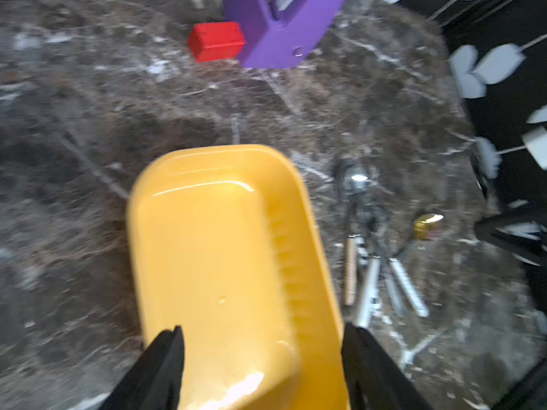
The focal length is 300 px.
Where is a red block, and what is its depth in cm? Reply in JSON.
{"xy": [216, 40], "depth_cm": 33.7}
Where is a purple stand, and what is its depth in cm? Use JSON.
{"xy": [282, 33], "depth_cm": 35.2}
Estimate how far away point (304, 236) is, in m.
0.299
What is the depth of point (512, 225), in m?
0.336
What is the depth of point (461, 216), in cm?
56.1
